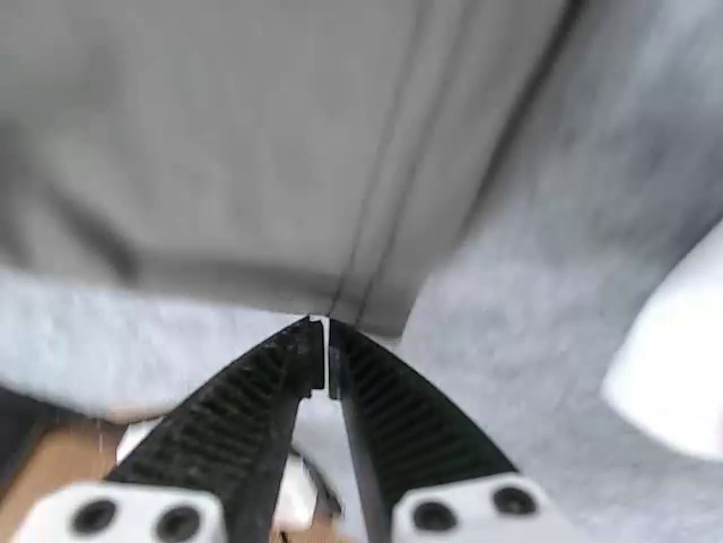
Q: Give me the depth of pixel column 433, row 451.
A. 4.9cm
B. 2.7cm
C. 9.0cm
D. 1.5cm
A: C
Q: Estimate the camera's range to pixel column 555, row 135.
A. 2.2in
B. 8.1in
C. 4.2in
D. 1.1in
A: C
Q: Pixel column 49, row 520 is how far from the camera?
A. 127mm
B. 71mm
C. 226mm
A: B
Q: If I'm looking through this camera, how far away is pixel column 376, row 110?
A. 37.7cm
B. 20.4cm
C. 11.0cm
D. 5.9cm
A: C
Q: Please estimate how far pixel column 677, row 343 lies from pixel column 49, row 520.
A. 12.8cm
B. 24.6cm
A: A
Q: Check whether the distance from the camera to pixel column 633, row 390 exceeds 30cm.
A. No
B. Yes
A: A
